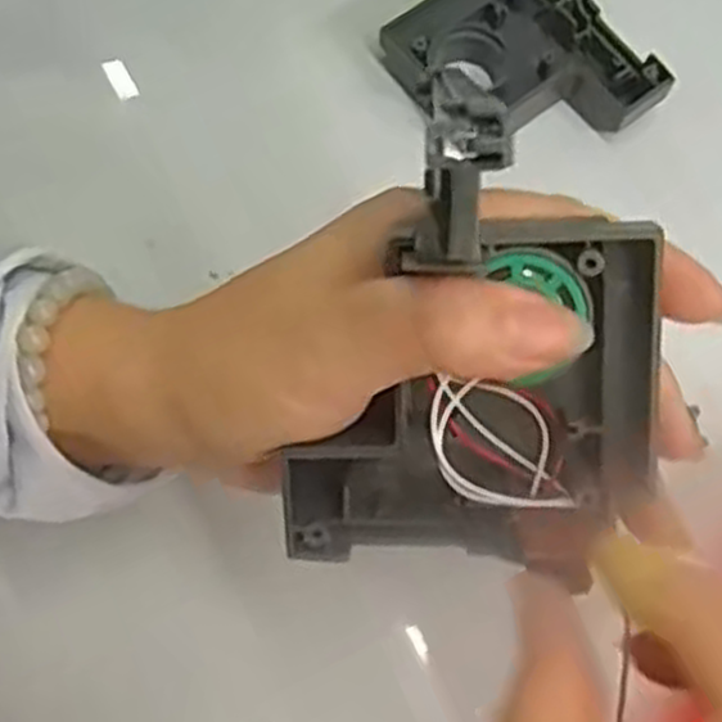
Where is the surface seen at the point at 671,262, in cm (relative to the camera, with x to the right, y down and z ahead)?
(6.9, -2.2, 21.9)

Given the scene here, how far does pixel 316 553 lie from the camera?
22.9 centimetres

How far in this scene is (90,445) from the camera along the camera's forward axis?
0.258 m

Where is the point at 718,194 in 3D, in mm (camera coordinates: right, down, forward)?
(134, -63, 369)

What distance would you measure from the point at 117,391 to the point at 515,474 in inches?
3.77

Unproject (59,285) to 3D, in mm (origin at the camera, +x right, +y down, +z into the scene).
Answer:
(-78, -20, 260)

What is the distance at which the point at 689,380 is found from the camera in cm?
34.1

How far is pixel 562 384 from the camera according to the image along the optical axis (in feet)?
0.772

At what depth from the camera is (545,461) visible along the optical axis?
0.237 meters

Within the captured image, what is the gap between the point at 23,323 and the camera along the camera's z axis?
0.811ft

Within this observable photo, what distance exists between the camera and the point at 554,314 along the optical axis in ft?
0.654

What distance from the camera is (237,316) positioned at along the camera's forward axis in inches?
9.01

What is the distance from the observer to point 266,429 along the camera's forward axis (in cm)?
21.9
